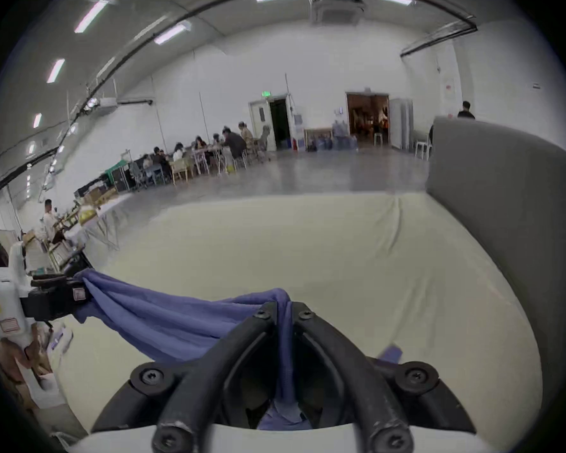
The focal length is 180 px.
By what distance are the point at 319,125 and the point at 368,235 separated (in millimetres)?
6322

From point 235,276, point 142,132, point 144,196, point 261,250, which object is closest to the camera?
point 235,276

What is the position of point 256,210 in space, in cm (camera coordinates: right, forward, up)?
(-14.8, 101.4, 8.8)

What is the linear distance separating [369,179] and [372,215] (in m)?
2.486

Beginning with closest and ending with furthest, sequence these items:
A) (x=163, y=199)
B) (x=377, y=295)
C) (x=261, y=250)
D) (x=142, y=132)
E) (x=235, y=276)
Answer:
(x=377, y=295) → (x=235, y=276) → (x=261, y=250) → (x=163, y=199) → (x=142, y=132)

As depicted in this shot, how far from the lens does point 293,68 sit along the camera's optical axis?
15.528 ft

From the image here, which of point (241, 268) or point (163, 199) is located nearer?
point (241, 268)

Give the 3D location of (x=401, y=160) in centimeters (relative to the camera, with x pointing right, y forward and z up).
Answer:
(308.9, 387.0, 171.4)

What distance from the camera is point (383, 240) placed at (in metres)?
0.630

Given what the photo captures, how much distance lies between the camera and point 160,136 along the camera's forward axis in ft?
21.174

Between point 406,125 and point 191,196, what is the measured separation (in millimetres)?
6421

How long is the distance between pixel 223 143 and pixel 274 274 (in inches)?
174.24

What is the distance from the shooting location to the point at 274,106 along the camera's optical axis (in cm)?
561.9

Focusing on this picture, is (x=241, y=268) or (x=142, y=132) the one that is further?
(x=142, y=132)

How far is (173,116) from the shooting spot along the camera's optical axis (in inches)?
234.31

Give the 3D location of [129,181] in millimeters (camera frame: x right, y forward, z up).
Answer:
(-6399, 5601, 1846)

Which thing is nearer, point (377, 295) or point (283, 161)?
point (377, 295)

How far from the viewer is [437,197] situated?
799mm

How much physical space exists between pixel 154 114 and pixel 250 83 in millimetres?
4807

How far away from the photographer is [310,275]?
0.550m

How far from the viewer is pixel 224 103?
5.632m

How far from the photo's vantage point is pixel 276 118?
5.864 metres

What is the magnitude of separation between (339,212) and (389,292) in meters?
0.502
